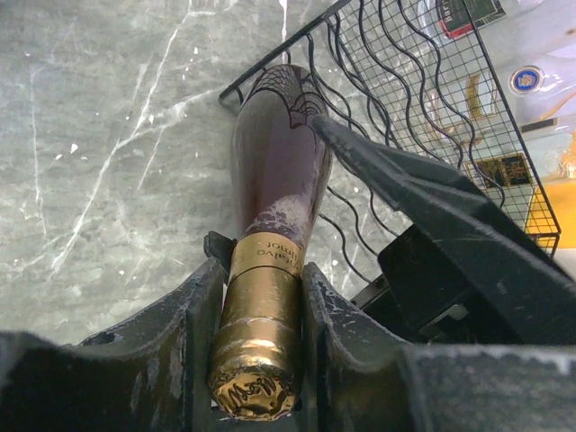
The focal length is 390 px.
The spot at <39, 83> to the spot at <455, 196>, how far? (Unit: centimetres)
29.1 centimetres
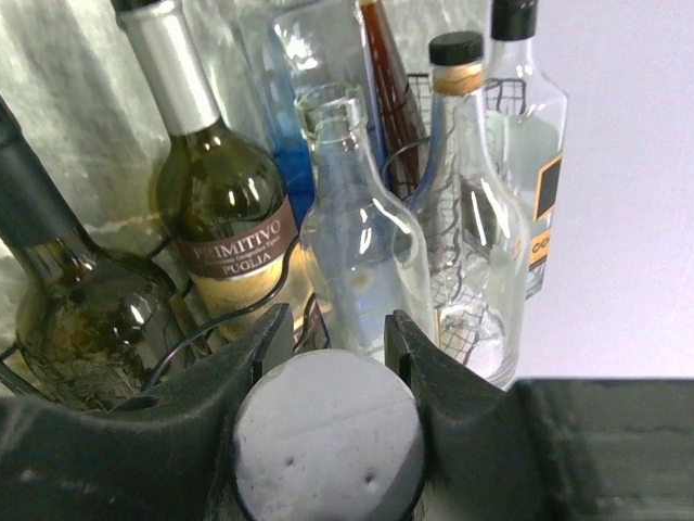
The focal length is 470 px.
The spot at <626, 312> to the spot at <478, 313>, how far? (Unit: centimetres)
42.6 centimetres
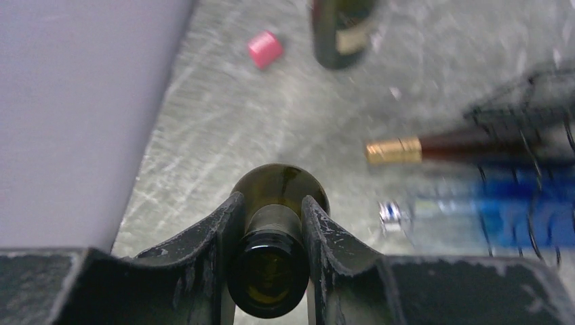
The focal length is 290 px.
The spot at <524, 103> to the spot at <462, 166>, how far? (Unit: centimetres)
11.3 centimetres
